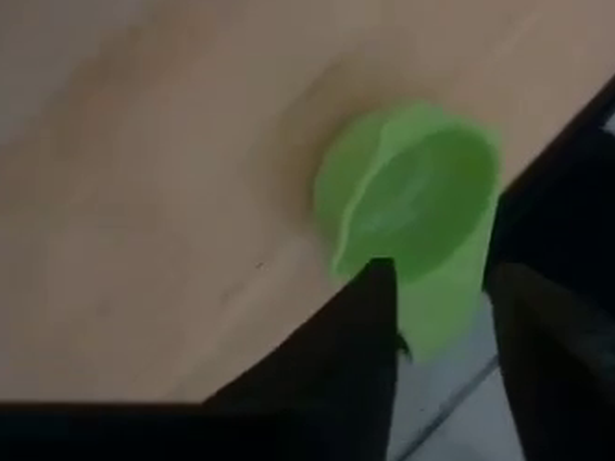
Would the green bowl located at (404, 193) remain out ahead of the end effector after it moves 0.07 meters forward? (yes/no)
Answer: Yes
Which way is the green bowl located at (404, 193) from the fingertips, left or right, and how far?
Answer: 0.008 meters left
